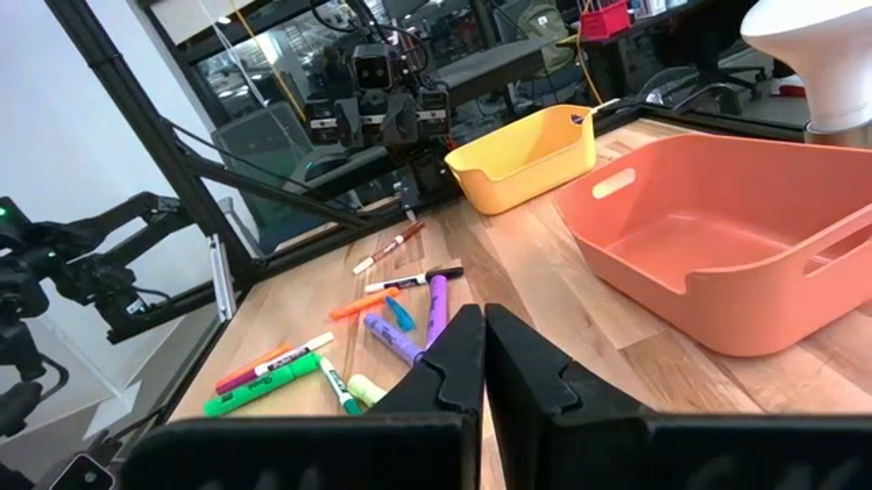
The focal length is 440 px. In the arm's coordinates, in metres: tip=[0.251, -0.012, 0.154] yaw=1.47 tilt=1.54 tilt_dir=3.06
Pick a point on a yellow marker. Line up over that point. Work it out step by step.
Yellow marker: at (364, 389)
Spot straight below the gripper: below the image
Gap right in the image ≈ -0.147 m
Gap up in the image ≈ 0.195 m
Image right, in the arm's axes = (cos(yaw), sin(yaw)) = (cos(1.47), sin(1.47)) = (0.101, 0.995)
Image up, in the arm's axes = (-sin(yaw), cos(yaw)) = (-0.995, 0.101)
Move = gap right × image right + gap up × image up = -0.147 × (0.101, 0.995) + 0.195 × (-0.995, 0.101) = (-0.209, -0.127) m
New position = tip + move = (0.251, -0.012) + (-0.209, -0.127) = (0.042, -0.139) m
Distance to move = √((-0.209)² + (-0.127)²) = 0.245 m
Lined up before moving (within 0.02 m)? 0.245 ≥ 0.02, so no
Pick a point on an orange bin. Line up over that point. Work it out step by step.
Orange bin: at (718, 222)
Spot straight below the gripper: below the image
Gap right in the image ≈ 0.181 m
Gap up in the image ≈ 0.271 m
Image right, in the arm's axes = (cos(yaw), sin(yaw)) = (cos(1.47), sin(1.47)) = (0.101, 0.995)
Image up, in the arm's axes = (-sin(yaw), cos(yaw)) = (-0.995, 0.101)
Move = gap right × image right + gap up × image up = 0.181 × (0.101, 0.995) + 0.271 × (-0.995, 0.101) = (-0.251, 0.207) m
New position = tip + move = (0.251, -0.012) + (-0.251, 0.207) = (0.000, 0.195) m
Distance to move = √((-0.251)² + 0.207²) = 0.325 m
Lined up before moving (within 0.02 m)? 0.325 ≥ 0.02, so no
